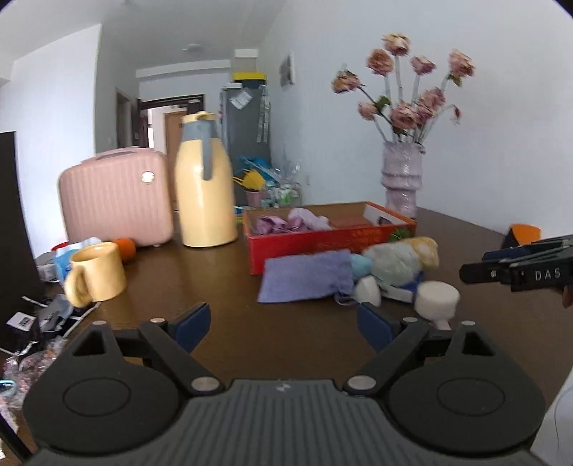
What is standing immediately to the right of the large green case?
The case is pink; a tall jug.
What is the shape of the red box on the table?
The red box is rectangular.
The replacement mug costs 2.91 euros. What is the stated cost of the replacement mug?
2.91 euros
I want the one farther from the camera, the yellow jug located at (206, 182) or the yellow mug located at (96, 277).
the yellow jug
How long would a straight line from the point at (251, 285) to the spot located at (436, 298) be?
~10.8 inches
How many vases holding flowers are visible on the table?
There is one vase holding flowers.
